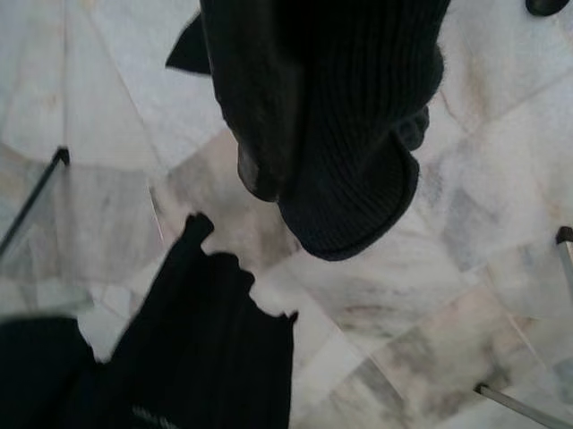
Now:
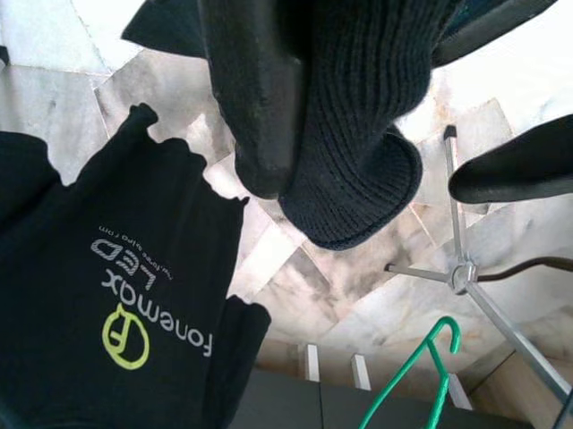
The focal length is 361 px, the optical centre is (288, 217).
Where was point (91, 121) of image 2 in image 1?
[144, 218]
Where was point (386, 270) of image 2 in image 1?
[476, 391]
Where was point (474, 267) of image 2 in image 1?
out of view
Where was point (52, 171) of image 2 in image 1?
[84, 347]
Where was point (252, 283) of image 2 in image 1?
[309, 395]
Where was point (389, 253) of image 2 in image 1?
[480, 371]
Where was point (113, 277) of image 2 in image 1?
out of view
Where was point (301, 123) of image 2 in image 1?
on the gripper
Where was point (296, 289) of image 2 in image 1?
[363, 404]
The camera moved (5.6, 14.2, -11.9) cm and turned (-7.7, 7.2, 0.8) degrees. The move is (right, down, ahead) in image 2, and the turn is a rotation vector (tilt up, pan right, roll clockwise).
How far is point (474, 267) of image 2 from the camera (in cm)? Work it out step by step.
Same point in image 1: out of view, so can't triangulate
Estimated depth ≈ 77.0 cm
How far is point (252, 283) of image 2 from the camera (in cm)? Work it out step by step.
Same point in image 1: (309, 395)
Lens distortion: small
With the camera's turn undone = (309, 395) rotated by (7.7, -7.2, -0.8) degrees = (266, 338)
Shift in y = 338 − 283 = 55 px
Pixels from centre = 338 − 217 = 121 px
Depth = (focal length × move down − pixels from centre × move ahead) ÷ shift = (361 × 14.2 − 121 × (-11.9)) ÷ 55 = (5126.2 − (-1439.9)) ÷ 55 = 6566.1 ÷ 55 = 119.4 cm
